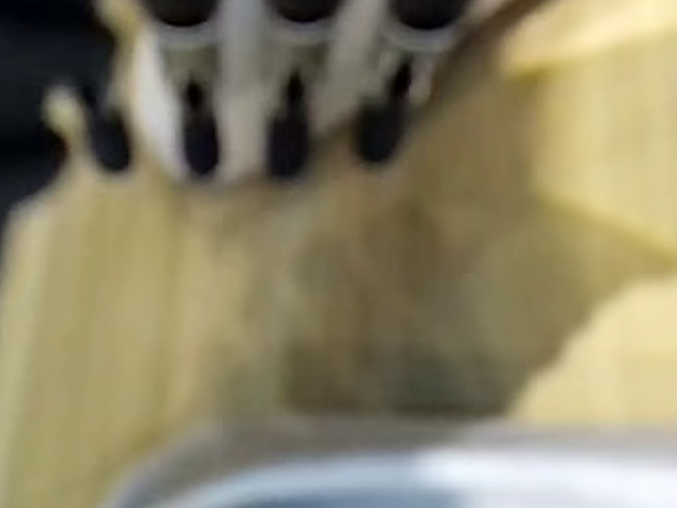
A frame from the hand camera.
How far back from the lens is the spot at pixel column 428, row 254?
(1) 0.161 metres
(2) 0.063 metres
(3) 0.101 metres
1
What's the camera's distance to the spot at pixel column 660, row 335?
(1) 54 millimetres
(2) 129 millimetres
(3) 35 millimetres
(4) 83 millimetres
2
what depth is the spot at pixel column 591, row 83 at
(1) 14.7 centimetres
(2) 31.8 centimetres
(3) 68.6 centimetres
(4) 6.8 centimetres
1
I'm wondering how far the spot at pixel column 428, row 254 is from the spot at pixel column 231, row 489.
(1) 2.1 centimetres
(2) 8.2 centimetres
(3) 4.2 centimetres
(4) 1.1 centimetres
2
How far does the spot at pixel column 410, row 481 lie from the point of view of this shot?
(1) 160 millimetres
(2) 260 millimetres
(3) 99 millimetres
3
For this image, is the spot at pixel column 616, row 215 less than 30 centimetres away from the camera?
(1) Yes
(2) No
1
